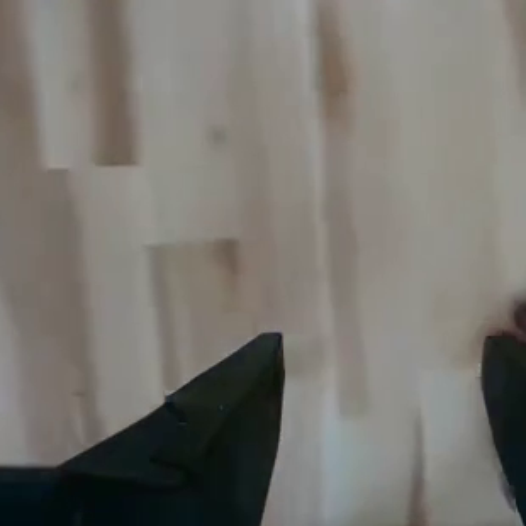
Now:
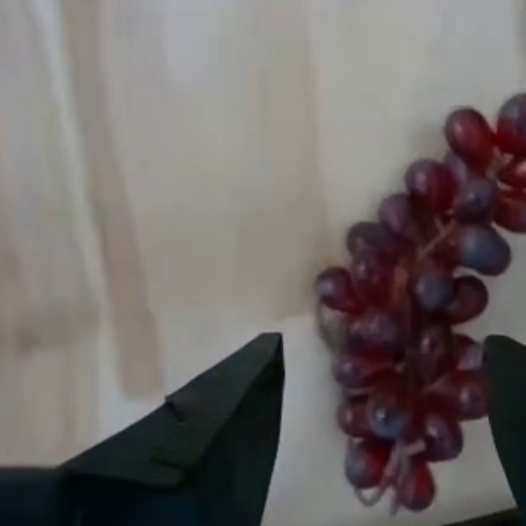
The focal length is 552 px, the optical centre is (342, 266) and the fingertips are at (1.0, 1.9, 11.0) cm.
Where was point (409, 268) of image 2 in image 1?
out of view
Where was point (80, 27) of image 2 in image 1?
[335, 151]
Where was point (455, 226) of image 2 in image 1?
out of view
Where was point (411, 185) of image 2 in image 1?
out of view
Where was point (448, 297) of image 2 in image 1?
out of view
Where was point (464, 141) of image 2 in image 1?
out of view
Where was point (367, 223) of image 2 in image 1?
out of view
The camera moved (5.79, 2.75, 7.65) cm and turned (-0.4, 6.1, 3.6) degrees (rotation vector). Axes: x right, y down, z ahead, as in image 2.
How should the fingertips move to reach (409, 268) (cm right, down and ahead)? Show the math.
Same point in image 1: out of view, so can't triangulate
Estimated depth ≈ 20.7 cm
Right of the camera = (x − centre x) × depth / focal length = (409 − 342) × 20.7 / 552 = 2.5 cm
Down from the camera = (y − centre y) × depth / focal length = (268 − 266) × 20.7 / 552 = 0.1 cm
Offset = (right, down, depth) − fingertips = (2.5, 0.1, 20.7) − (1.0, 1.9, 11.0) = (1.5, -1.8, 9.7) cm
Between the fingers? no
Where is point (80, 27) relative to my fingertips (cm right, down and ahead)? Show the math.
Same point in image 1: (335, 151)
Lens distortion: small
Without the rotation = (335, 151) rotated by (0.4, -6.1, -3.6) degrees = (268, 149)
Shift in x = 268 − 80 = 188 px
Pixels from centre = 268 − 342 = -74 px
Depth = (focal length × move right − pixels from centre × move ahead) / shift = (552 × 5.79 − (-74) × 7.65) / 188 = (3196.08 − (-566.1)) / 188 = 3762.18 / 188 = 20.0 cm
Right of the camera ≈ -9.7 cm
Down from the camera ≈ -8.8 cm
Offset = (right, down, depth) − fingertips = (-9.7, -8.8, 20.0) − (1.0, 1.9, 11.0) = (-10.7, -10.7, 9.0) cm
Between the fingers? no
